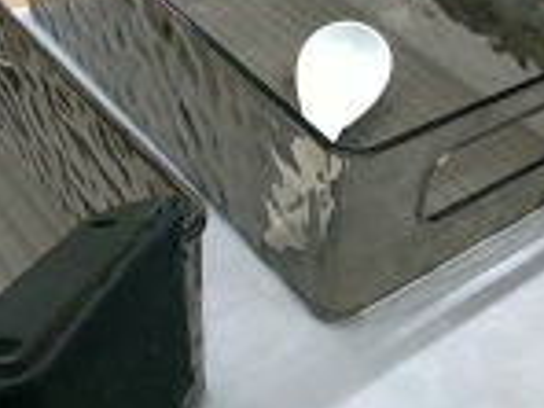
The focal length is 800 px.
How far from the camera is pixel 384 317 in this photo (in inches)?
10.94

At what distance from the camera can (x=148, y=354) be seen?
8.9cm

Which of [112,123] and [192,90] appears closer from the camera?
[112,123]

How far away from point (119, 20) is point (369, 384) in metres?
0.173

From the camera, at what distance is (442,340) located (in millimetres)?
270

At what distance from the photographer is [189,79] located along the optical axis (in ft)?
0.955

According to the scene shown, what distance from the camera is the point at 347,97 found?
0.350 meters

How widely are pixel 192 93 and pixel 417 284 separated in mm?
106

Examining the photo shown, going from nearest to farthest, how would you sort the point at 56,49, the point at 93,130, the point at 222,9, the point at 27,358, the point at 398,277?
1. the point at 27,358
2. the point at 93,130
3. the point at 398,277
4. the point at 56,49
5. the point at 222,9

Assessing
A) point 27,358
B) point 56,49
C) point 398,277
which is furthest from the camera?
point 56,49

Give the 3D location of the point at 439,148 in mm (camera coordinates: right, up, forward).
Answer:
(52, 17, 244)

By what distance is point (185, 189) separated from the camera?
0.215m

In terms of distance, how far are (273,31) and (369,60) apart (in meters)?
0.074

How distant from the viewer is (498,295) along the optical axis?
0.285 metres

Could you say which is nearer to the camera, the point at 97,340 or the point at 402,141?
the point at 97,340

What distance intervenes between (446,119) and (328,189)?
0.042m

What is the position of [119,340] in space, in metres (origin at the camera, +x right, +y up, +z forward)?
(-0.015, -0.013, 0.083)

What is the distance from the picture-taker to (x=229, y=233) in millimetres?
309

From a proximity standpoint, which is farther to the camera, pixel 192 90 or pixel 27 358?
pixel 192 90

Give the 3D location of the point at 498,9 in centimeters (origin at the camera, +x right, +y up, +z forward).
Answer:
(10.3, 8.9, 35.0)

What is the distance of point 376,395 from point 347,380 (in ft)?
0.035

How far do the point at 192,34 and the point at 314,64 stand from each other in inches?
3.96

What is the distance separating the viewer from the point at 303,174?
245 mm
